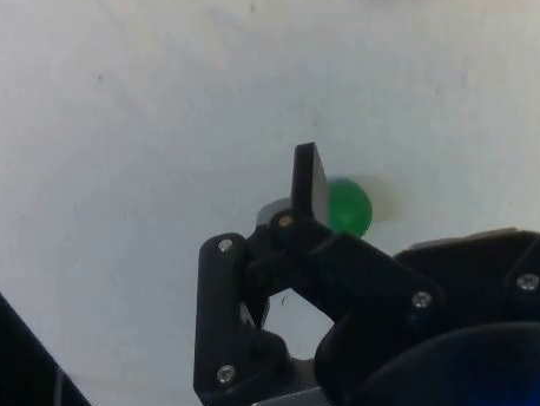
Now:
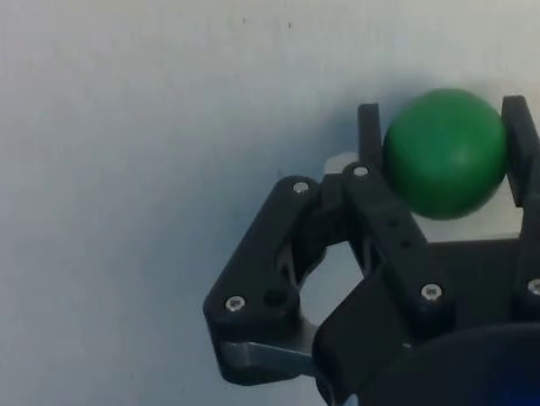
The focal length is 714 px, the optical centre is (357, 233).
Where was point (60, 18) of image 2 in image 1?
[175, 183]
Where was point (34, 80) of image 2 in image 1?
[170, 211]
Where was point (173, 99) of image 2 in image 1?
[236, 208]
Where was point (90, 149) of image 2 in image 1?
[202, 237]
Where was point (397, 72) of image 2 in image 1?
[343, 177]
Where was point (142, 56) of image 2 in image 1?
[216, 192]
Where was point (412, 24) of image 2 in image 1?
[342, 155]
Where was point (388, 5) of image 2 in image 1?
[327, 149]
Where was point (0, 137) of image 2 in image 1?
[159, 238]
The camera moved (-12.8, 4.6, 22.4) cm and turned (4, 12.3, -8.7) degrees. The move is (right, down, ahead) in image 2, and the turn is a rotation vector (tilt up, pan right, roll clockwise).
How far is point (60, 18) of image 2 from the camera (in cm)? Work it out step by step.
In image 1: (175, 183)
Lens distortion: small
Corrected for the turn = (175, 183) rotated by (-4, -12.3, 8.7) degrees = (8, 190)
Disparity in y = 190 − 18 = 172 px
Pixels from centre = 190 − 233 = -43 px
Depth = (focal length × move down − pixels from centre × move ahead) ÷ disparity = (714 × 4.6 − (-43) × 22.4) ÷ 172 = (3284.4 − (-963.2)) ÷ 172 = 4247.6 ÷ 172 = 24.7 cm
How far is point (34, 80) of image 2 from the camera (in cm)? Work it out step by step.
In image 1: (170, 211)
Lens distortion: small
Corrected for the turn = (170, 211) rotated by (-4, -12.3, 8.7) degrees = (-3, 218)
Disparity in y = 218 − 80 = 138 px
Pixels from centre = 218 − 233 = -15 px
Depth = (focal length × move down − pixels from centre × move ahead) ÷ disparity = (714 × 4.6 − (-15) × 22.4) ÷ 138 = (3284.4 − (-336)) ÷ 138 = 3620.4 ÷ 138 = 26.2 cm
